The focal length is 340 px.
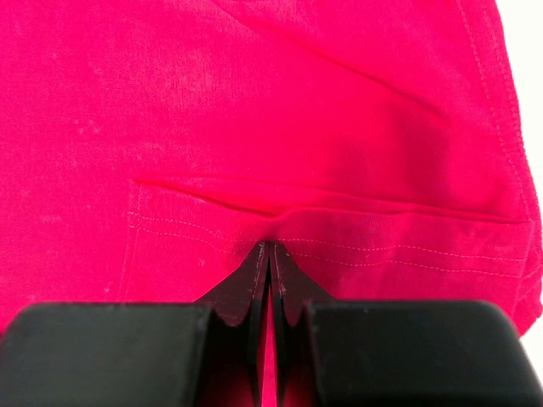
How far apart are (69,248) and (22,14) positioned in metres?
0.10

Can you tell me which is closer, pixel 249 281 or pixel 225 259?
pixel 249 281

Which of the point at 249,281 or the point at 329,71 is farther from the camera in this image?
the point at 329,71

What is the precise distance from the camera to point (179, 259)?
0.473 feet

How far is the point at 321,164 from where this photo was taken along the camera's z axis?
135mm

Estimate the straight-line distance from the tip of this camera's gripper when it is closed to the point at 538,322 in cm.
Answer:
12.6

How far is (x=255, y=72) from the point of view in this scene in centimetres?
13.1

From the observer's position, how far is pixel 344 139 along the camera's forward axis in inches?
5.26

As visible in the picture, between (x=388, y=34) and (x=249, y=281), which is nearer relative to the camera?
(x=249, y=281)

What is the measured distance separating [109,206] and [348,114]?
10.7 centimetres

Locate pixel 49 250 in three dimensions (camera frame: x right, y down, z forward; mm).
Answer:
(-95, 21, 144)

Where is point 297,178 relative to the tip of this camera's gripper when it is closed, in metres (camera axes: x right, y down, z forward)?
(0.012, -0.030, -0.013)

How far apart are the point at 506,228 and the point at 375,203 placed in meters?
0.05

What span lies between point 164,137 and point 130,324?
11.6 cm

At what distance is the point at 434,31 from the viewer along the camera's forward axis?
12.5 centimetres

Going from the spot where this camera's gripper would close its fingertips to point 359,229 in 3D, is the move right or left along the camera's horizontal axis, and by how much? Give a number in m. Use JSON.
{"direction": "right", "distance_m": 0.037}

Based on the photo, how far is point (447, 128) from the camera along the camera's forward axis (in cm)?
12.9

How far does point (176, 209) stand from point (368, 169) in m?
0.08

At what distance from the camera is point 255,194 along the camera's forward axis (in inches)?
5.40

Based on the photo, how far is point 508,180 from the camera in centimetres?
12.9

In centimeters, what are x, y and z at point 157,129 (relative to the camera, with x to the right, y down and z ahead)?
(-4.6, -3.0, 13.8)

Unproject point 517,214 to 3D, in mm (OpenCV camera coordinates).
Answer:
(100, 5, 132)

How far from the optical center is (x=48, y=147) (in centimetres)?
14.2

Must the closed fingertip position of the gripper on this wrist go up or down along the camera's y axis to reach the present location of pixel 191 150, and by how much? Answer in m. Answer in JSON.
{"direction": "up", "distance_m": 0.042}
